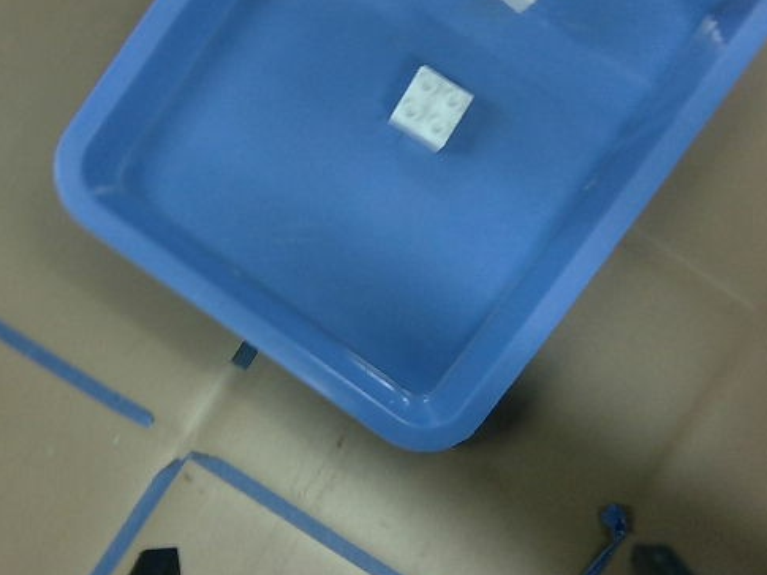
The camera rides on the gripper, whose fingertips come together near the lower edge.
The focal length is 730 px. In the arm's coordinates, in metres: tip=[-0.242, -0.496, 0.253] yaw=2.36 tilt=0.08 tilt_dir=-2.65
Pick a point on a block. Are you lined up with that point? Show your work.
Block: at (434, 103)
Where the gripper would land: (368, 379)
Error right in the image ≈ 0.037 m
Error up in the image ≈ 0.148 m
Image right, in the arm's axes = (cos(yaw), sin(yaw)) = (cos(2.36), sin(2.36)) = (-0.710, 0.704)
Image up, in the arm's axes = (-sin(yaw), cos(yaw)) = (-0.704, -0.710)
Move = error right * image right + error up * image up = 0.037 * (-0.710, 0.704) + 0.148 * (-0.704, -0.710) = (-0.130, -0.079) m
Goal = tip + move = (-0.242, -0.496) + (-0.130, -0.079) = (-0.372, -0.575) m
Distance to move = sqrt((-0.130)^2 + (-0.079)^2) = 0.152 m
Lined up (within 0.02 m)? 0.152 >= 0.02, so no
